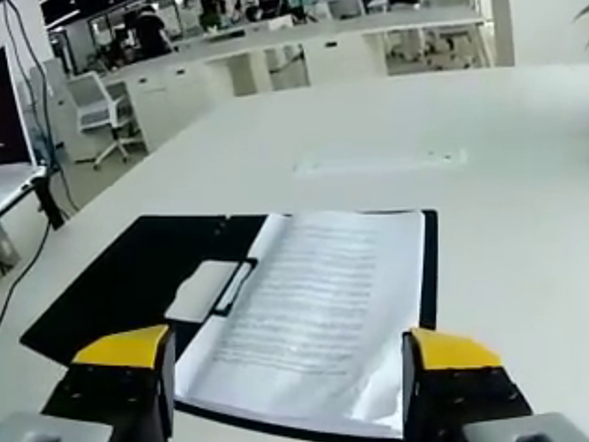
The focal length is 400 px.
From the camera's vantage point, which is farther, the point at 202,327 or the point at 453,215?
the point at 453,215

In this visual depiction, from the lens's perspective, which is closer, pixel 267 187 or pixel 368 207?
pixel 368 207

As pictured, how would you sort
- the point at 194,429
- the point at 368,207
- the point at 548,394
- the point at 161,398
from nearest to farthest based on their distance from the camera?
the point at 161,398 → the point at 548,394 → the point at 194,429 → the point at 368,207

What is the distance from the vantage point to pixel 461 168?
56.3cm

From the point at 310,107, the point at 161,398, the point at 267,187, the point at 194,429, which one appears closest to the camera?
the point at 161,398

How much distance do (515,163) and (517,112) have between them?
0.762ft

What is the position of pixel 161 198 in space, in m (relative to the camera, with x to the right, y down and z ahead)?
(-0.249, -0.038, 0.708)

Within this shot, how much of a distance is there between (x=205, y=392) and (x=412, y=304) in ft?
0.671

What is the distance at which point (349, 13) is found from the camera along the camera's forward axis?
324.7 cm

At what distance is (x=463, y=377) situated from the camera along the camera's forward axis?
0.083m

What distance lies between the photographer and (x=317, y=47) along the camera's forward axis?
7.688ft

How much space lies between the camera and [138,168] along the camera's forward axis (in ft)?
2.883

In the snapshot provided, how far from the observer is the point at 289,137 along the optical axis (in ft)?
2.736

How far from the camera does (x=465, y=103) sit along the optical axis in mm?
794

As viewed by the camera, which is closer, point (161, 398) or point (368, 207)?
point (161, 398)

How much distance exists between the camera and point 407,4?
3851 mm

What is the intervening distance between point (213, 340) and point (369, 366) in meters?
0.155

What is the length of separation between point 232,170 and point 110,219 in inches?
9.88

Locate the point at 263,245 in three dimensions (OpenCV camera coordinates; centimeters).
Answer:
(-3.8, 3.1, 49.3)

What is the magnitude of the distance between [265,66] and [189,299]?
11.050 feet

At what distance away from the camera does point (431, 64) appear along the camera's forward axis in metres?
3.894

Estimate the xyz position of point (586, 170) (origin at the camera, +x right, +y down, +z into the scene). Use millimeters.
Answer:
(435, -57, 466)

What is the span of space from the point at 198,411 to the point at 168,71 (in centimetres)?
270.9
